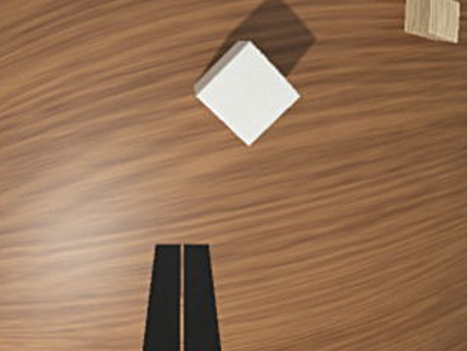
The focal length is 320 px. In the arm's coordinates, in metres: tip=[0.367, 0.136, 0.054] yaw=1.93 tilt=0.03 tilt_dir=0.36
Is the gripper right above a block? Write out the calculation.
Block: pixel (246, 91)
Spot straight below the gripper: (182, 138)
Error right in the image ≈ 0.037 m
Error up in the image ≈ 0.045 m
Image right, in the arm's axes = (cos(yaw), sin(yaw)) = (cos(1.93), sin(1.93)) = (-0.352, 0.936)
Image up, in the arm's axes = (-sin(yaw), cos(yaw)) = (-0.936, -0.352)
Move = error right × image right + error up × image up = 0.037 × (-0.352, 0.936) + 0.045 × (-0.936, -0.352) = (-0.055, 0.019) m
Target = tip + move = (0.367, 0.136) + (-0.055, 0.019) = (0.312, 0.155) m
Length of the move = √((-0.055)² + 0.019²) = 0.058 m
Lined up (within 0.02 m)? 0.058 ≥ 0.02, so no
